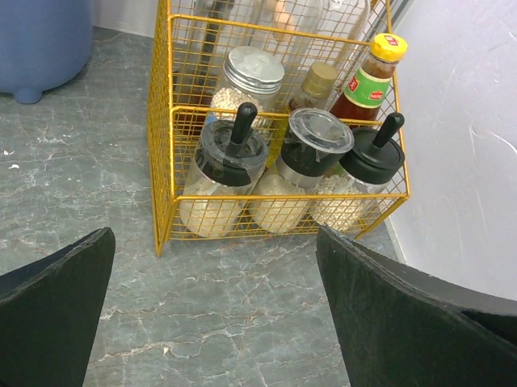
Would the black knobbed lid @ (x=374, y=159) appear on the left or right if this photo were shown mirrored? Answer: left
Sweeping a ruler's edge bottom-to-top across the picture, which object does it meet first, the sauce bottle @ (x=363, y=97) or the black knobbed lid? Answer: the black knobbed lid
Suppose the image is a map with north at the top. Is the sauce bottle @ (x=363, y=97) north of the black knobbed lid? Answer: yes
